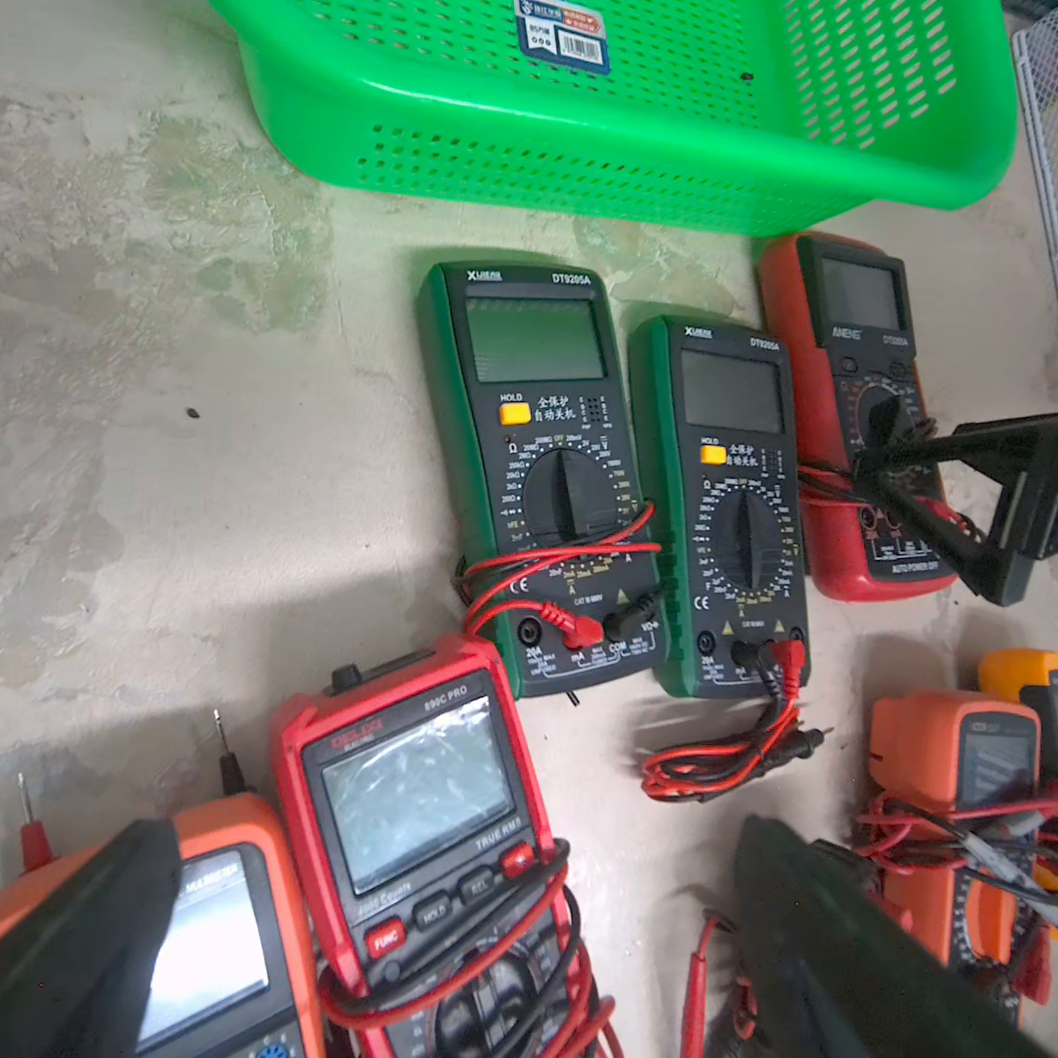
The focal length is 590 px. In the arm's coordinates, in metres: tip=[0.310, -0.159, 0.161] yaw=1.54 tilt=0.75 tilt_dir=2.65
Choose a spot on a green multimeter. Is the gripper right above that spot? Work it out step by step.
Green multimeter: pixel (708, 372)
Spot straight below the gripper: (349, 752)
Offset right in the picture ≈ 0.169 m
Offset up in the picture ≈ 0.147 m
Picture right, in the arm's axes = (cos(yaw), sin(yaw)) = (cos(1.54), sin(1.54)) = (0.031, 1.000)
Picture up, in the arm's axes = (-sin(yaw), cos(yaw)) = (-1.000, 0.031)
Move = offset right · picture right + offset up · picture up = 0.169 · (0.031, 1.000) + 0.147 · (-1.000, 0.031) = (-0.142, 0.174) m
New position = tip + move = (0.310, -0.159) + (-0.142, 0.174) = (0.168, 0.015) m
Length of the move = √((-0.142)² + 0.174²) = 0.225 m
Lined up (within 0.02 m)? 0.225 ≥ 0.02, so no
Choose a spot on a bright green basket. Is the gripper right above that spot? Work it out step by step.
Bright green basket: pixel (479, 112)
Spot straight below the gripper: (349, 752)
Offset right in the picture ≈ 0.028 m
Offset up in the picture ≈ 0.187 m
Picture right, in the arm's axes = (cos(yaw), sin(yaw)) = (cos(1.54), sin(1.54)) = (0.031, 1.000)
Picture up, in the arm's axes = (-sin(yaw), cos(yaw)) = (-1.000, 0.031)
Move = offset right · picture right + offset up · picture up = 0.028 · (0.031, 1.000) + 0.187 · (-1.000, 0.031) = (-0.186, 0.034) m
New position = tip + move = (0.310, -0.159) + (-0.186, 0.034) = (0.124, -0.125) m
Length of the move = √((-0.186)² + 0.034²) = 0.189 m
Lined up (within 0.02 m)? 0.189 ≥ 0.02, so no
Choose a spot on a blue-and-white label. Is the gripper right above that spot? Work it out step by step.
Blue-and-white label: pixel (549, 46)
Spot straight below the gripper: (349, 752)
Offset right in the picture ≈ 0.097 m
Offset up in the picture ≈ 0.305 m
Picture right, in the arm's axes = (cos(yaw), sin(yaw)) = (cos(1.54), sin(1.54)) = (0.031, 1.000)
Picture up, in the arm's axes = (-sin(yaw), cos(yaw)) = (-1.000, 0.031)
Move = offset right · picture right + offset up · picture up = 0.097 · (0.031, 1.000) + 0.305 · (-1.000, 0.031) = (-0.302, 0.106) m
New position = tip + move = (0.310, -0.159) + (-0.302, 0.106) = (0.008, -0.053) m
Length of the move = √((-0.302)² + 0.106²) = 0.320 m
Lined up (within 0.02 m)? 0.320 ≥ 0.02, so no
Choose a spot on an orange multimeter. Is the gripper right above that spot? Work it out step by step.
Orange multimeter: pixel (232, 1001)
Spot straight below the gripper: (349, 752)
Offset right in the picture ≈ -0.029 m
Offset up in the picture ≈ -0.061 m
Picture right, in the arm's axes = (cos(yaw), sin(yaw)) = (cos(1.54), sin(1.54)) = (0.031, 1.000)
Picture up, in the arm's axes = (-sin(yaw), cos(yaw)) = (-1.000, 0.031)
Move = offset right · picture right + offset up · picture up = -0.029 · (0.031, 1.000) + (-0.061) · (-1.000, 0.031) = (0.060, -0.031) m
New position = tip + move = (0.310, -0.159) + (0.060, -0.031) = (0.370, -0.190) m
Length of the move = √(0.060² + (-0.031)²) = 0.068 m
Lined up (within 0.02 m)? 0.068 ≥ 0.02, so no
